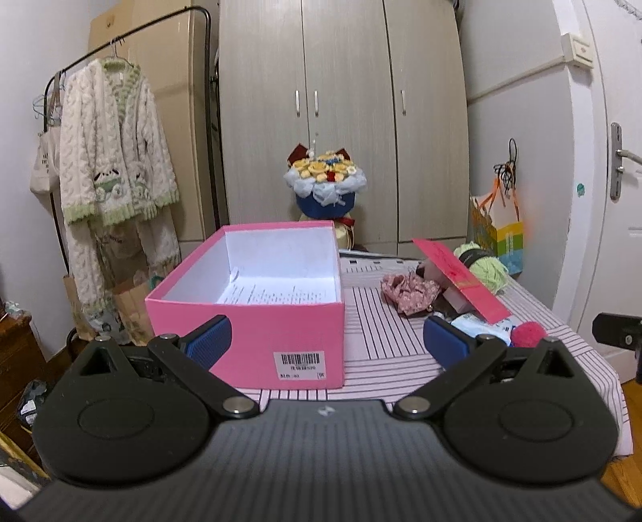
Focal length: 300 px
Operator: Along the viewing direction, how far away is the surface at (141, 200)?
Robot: Its depth is about 100.9 cm.
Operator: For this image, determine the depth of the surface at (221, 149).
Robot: The surface at (221, 149) sits about 116.3 cm away.
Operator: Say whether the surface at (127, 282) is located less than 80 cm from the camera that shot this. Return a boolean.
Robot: false
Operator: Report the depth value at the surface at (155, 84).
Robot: About 108.8 cm.
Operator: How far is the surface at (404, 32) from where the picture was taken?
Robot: I'd estimate 100.0 cm.
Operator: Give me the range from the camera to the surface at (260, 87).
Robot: It's 105.0 cm away.
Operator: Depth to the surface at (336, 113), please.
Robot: The surface at (336, 113) sits about 110.2 cm away.
